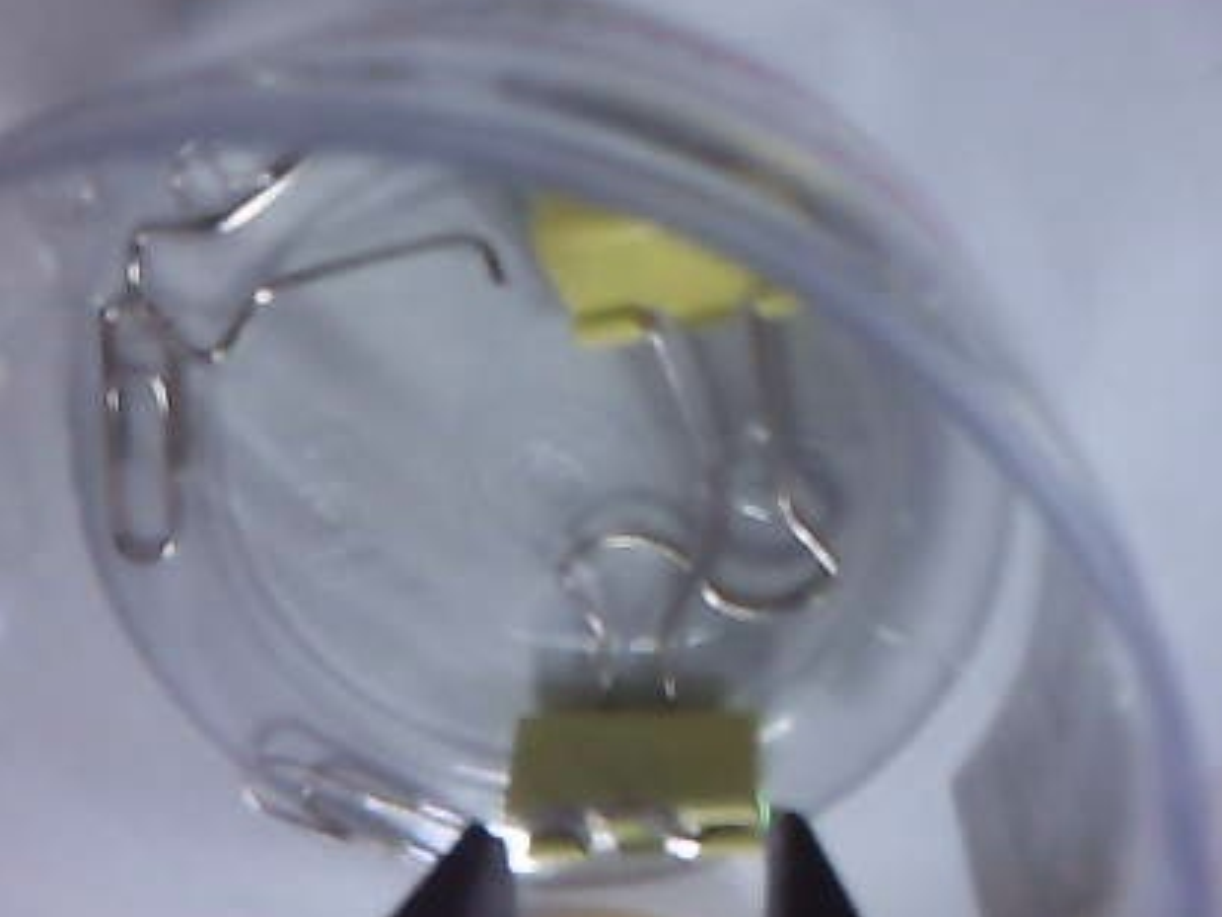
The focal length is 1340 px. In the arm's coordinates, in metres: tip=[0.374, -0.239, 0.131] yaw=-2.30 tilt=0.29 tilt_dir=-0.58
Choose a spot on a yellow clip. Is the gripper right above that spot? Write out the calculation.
Yellow clip: at (637, 782)
Going straight down, the gripper lands at: (709, 576)
Error right in the picture ≈ -0.006 m
Error up in the picture ≈ -0.020 m
Picture right, in the arm's axes = (cos(yaw), sin(yaw)) = (cos(-2.30), sin(-2.30)) = (-0.666, -0.746)
Picture up, in the arm's axes = (-sin(yaw), cos(yaw)) = (0.746, -0.666)
Move = error right * picture right + error up * picture up = -0.006 * (-0.666, -0.746) + (-0.020) * (0.746, -0.666) = (-0.011, 0.018) m
New position = tip + move = (0.374, -0.239) + (-0.011, 0.018) = (0.363, -0.221) m
Length of the move = sqrt((-0.011)^2 + 0.018^2) = 0.021 m
Lined up (within 0.02 m)? 0.021 >= 0.02, so no
